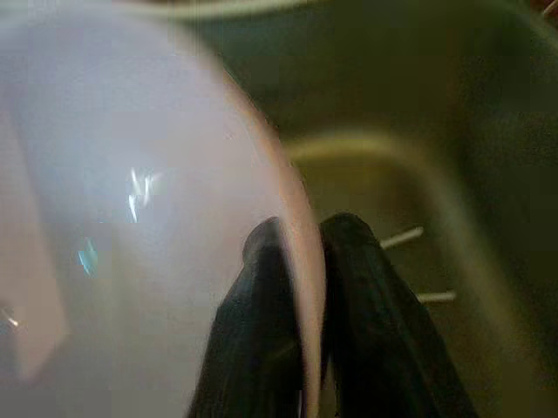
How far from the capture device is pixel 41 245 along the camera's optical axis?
12.9 centimetres

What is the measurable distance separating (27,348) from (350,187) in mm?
246

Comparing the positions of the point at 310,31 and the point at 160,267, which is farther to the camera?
the point at 310,31

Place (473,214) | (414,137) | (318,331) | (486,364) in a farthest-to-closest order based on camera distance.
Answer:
1. (414,137)
2. (473,214)
3. (486,364)
4. (318,331)

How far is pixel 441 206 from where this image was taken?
0.266 m

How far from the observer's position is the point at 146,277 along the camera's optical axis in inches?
4.80

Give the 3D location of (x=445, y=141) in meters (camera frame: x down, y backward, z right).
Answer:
(-0.046, -0.257, 0.123)

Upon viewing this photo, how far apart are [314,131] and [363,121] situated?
4.1 cm

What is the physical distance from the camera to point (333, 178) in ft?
1.017

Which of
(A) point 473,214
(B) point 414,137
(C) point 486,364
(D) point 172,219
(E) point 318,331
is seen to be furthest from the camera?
(B) point 414,137

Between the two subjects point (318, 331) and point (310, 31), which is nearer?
point (318, 331)

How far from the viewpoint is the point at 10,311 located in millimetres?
126

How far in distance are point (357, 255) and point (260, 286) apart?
20 mm

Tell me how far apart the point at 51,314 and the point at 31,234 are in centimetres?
3.0

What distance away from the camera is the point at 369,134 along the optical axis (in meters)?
0.296

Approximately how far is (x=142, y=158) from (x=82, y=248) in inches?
1.68

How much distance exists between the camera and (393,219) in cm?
28.5

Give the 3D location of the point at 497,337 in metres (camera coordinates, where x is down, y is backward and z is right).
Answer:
(0.082, -0.213, 0.135)

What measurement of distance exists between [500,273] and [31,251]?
0.249 m

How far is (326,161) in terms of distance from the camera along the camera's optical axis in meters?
0.311

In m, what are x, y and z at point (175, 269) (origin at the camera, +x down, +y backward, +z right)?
(0.022, -0.117, -0.034)

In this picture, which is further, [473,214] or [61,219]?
[473,214]

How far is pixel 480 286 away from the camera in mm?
229
